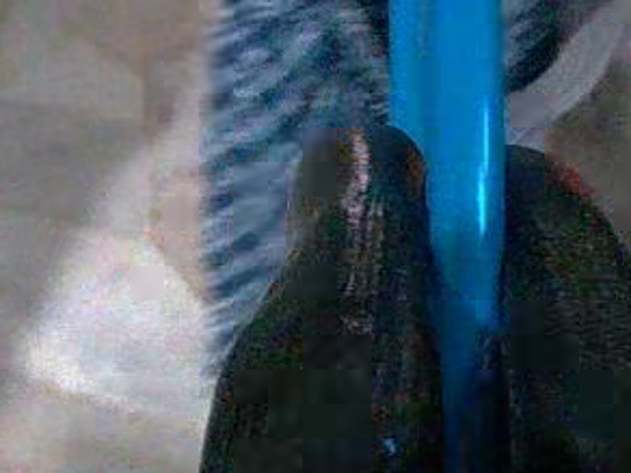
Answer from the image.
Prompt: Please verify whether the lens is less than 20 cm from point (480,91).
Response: yes

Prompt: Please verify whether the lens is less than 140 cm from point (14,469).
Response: yes

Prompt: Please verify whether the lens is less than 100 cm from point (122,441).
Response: yes

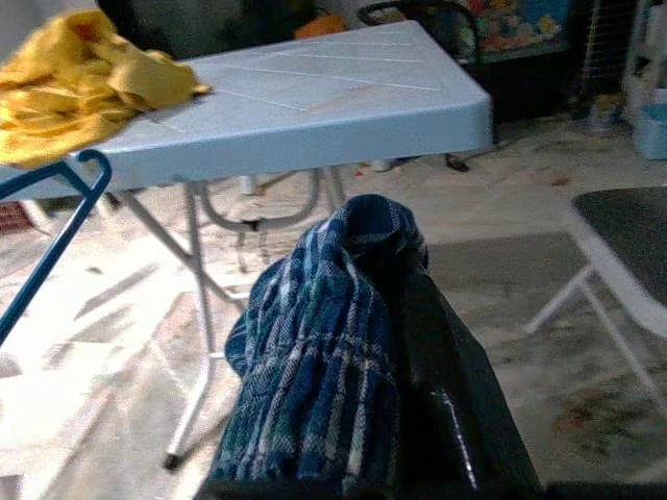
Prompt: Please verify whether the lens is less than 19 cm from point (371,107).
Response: no

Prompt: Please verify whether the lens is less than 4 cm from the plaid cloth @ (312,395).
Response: no

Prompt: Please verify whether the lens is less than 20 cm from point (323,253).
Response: yes

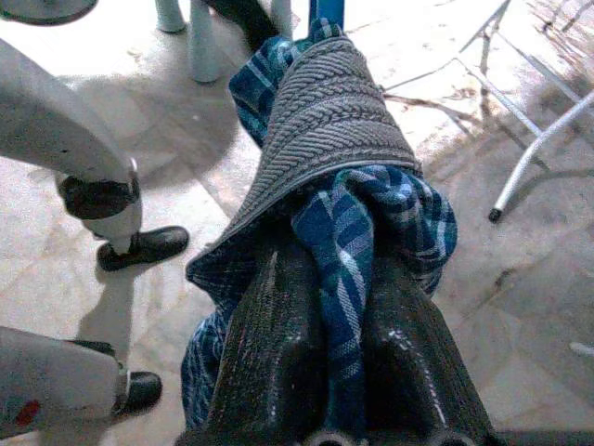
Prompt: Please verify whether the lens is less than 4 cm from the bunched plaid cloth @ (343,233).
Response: no

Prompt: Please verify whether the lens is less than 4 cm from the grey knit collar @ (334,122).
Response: no

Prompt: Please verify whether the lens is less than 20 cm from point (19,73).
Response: no

